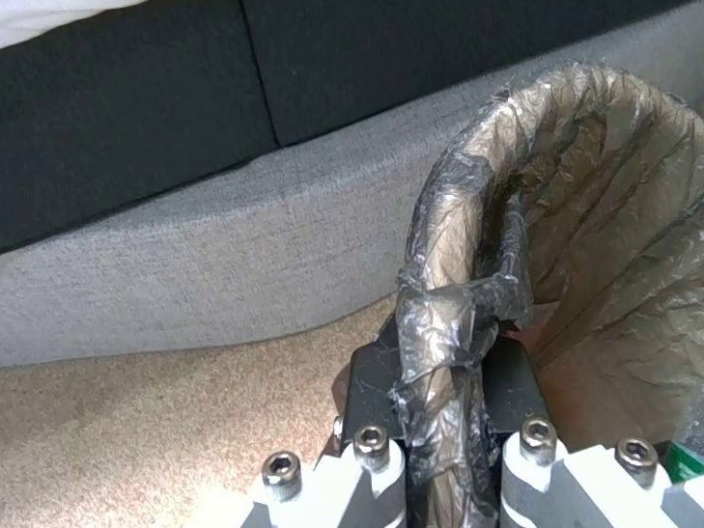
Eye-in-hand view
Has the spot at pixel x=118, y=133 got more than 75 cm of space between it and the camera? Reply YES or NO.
NO
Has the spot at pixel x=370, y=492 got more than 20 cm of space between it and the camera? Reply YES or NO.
NO
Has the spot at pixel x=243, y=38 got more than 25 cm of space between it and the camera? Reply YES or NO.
YES
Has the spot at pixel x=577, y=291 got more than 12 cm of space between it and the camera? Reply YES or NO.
YES
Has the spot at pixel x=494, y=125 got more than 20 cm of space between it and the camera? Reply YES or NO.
NO
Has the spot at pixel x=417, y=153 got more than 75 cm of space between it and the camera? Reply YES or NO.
NO
